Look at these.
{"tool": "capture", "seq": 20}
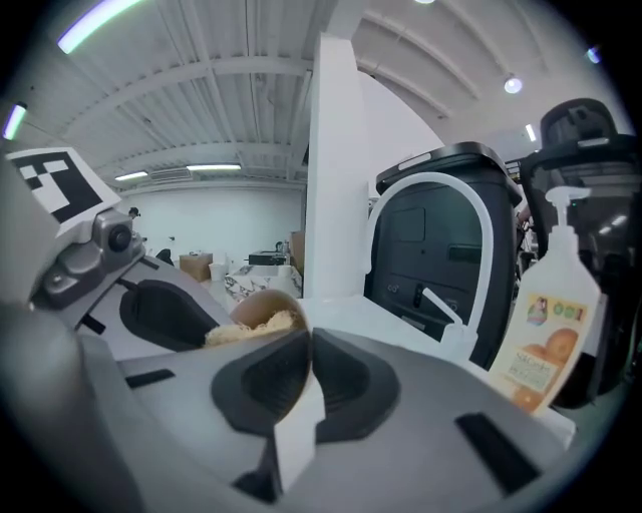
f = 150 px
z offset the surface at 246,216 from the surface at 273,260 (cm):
194
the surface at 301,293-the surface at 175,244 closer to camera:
surface at 301,293
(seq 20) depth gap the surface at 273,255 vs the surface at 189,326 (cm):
156
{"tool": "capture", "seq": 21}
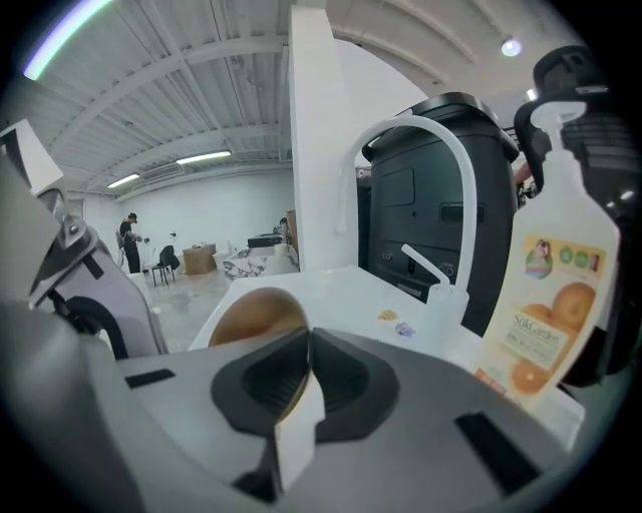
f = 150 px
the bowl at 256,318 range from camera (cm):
14
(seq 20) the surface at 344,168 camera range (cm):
58
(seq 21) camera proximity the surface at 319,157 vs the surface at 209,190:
surface at 319,157
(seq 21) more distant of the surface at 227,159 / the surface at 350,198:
surface at 227,159
